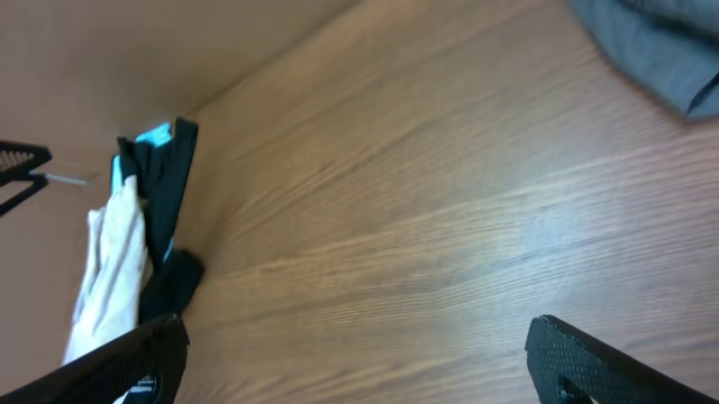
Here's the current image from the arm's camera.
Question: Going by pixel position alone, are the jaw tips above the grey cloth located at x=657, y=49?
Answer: no

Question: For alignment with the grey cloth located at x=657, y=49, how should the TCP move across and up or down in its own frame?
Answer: right by 0.267m and up by 0.060m

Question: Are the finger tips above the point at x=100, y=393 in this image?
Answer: yes

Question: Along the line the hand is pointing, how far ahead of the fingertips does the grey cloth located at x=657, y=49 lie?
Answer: approx. 0.279m

